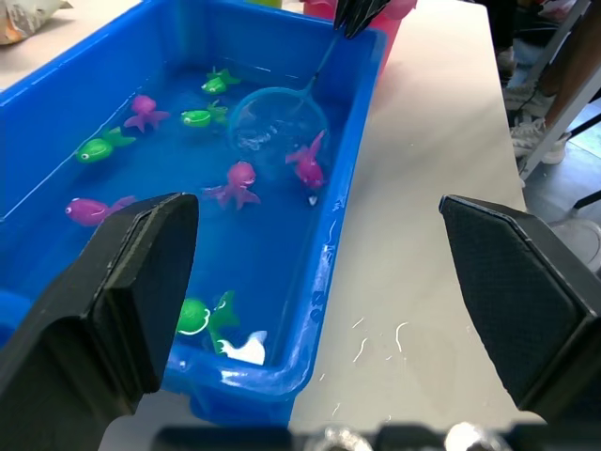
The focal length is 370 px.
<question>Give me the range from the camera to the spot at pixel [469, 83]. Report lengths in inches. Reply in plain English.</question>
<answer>The distance from the camera to the spot at pixel [469, 83] is 17.0in.</answer>
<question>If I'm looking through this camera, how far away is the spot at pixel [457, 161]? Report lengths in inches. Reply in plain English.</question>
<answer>Measured from the camera, the spot at pixel [457, 161] is 13.1in away.</answer>
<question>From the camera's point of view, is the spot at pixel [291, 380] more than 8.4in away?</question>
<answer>No</answer>
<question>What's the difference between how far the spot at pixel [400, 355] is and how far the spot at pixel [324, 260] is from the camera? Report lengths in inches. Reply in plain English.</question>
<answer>Taking the spot at pixel [324, 260] as the reference, the spot at pixel [400, 355] is farther away by 2.0in.</answer>
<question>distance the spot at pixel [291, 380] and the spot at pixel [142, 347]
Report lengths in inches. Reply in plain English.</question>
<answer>A straight line from the spot at pixel [291, 380] to the spot at pixel [142, 347] would be 2.8in long.</answer>
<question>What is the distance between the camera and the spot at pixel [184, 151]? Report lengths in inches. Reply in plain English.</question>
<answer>The z-distance from the camera to the spot at pixel [184, 151] is 10.8in.</answer>
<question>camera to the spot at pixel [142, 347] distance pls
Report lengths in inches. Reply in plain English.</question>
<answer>The spot at pixel [142, 347] sits 2.5in from the camera.</answer>
